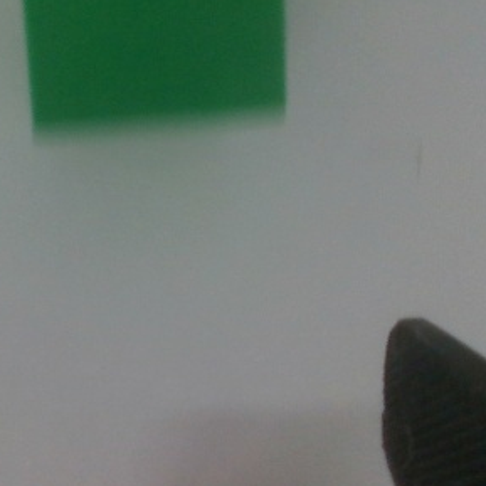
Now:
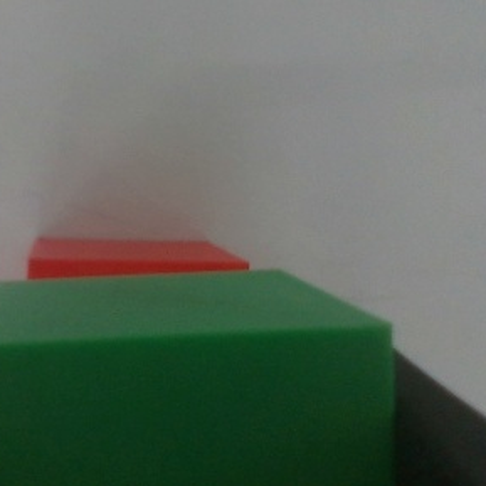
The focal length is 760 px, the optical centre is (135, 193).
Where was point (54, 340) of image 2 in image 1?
moved
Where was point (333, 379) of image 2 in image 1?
on the gripper
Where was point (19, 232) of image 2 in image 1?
out of view
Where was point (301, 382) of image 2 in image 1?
moved
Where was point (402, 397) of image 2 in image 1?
on the gripper
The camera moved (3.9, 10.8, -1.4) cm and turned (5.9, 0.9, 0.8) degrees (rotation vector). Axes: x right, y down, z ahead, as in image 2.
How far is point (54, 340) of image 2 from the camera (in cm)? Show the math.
Same point in image 1: it moved, so can't triangulate
Depth by eye ≈ 9.9 cm
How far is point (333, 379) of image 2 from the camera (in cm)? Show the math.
Same point in image 1: it moves with the camera, so can't triangulate
Depth by eye ≈ 10.1 cm
